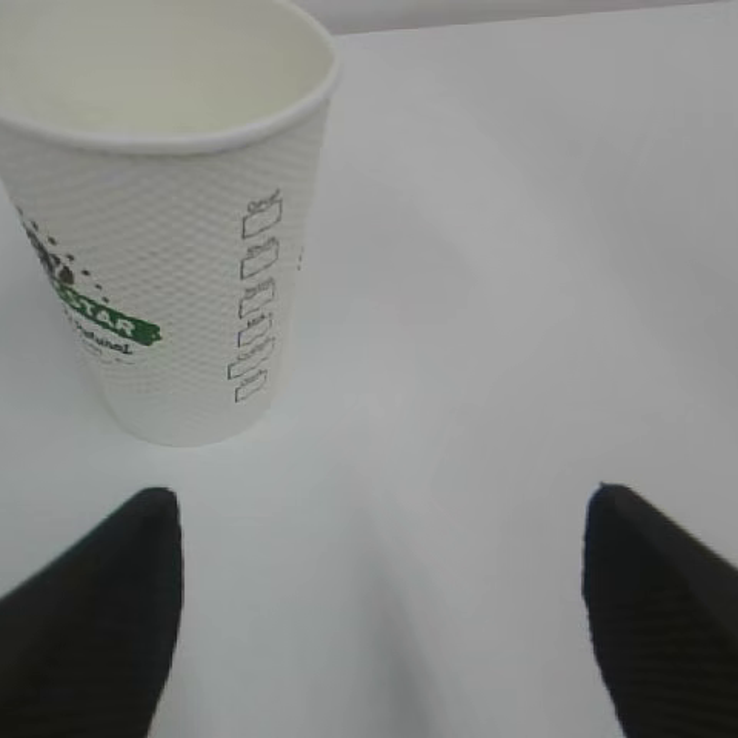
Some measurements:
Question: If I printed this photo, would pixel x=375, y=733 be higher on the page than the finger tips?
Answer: No.

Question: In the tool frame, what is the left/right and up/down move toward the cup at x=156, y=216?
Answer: The gripper should go 49mm to the left and 40mm up.

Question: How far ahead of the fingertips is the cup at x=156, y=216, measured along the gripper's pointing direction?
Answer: Close to 61mm.

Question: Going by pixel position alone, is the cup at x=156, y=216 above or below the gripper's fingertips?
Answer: The cup at x=156, y=216 appears above the gripper's fingertips in the image.

